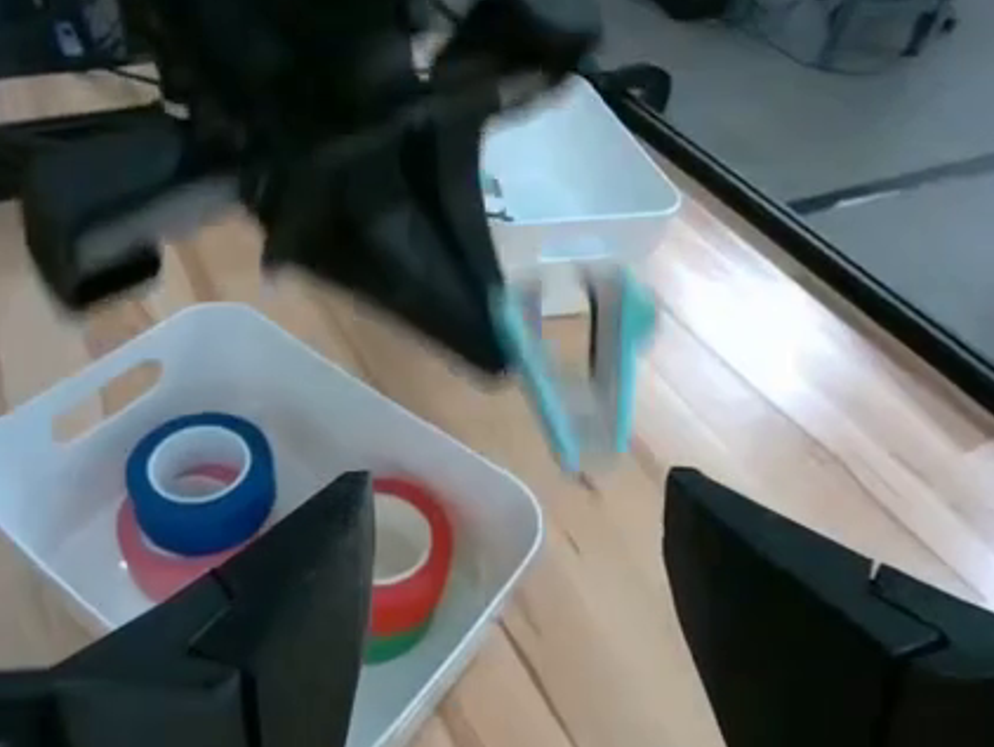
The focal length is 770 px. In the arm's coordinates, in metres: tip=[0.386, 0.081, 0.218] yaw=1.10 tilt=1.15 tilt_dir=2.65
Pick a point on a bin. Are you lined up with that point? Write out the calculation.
Bin: at (67, 444)
Going straight down, the gripper lands: below the picture
Error right in the picture: about -0.173 m
Error up in the picture: about 0.150 m
Picture right, in the arm's axes = (cos(yaw), sin(yaw)) = (cos(1.10), sin(1.10)) = (0.454, 0.891)
Picture up, in the arm's axes = (-sin(yaw), cos(yaw)) = (-0.891, 0.454)
Move = error right * picture right + error up * picture up = -0.173 * (0.454, 0.891) + 0.150 * (-0.891, 0.454) = (-0.212, -0.086) m
Goal = tip + move = (0.386, 0.081) + (-0.212, -0.086) = (0.174, -0.005) m
Length of the move = sqrt((-0.212)^2 + (-0.086)^2) = 0.229 m
Lined up (within 0.02 m)? 0.229 >= 0.02, so no
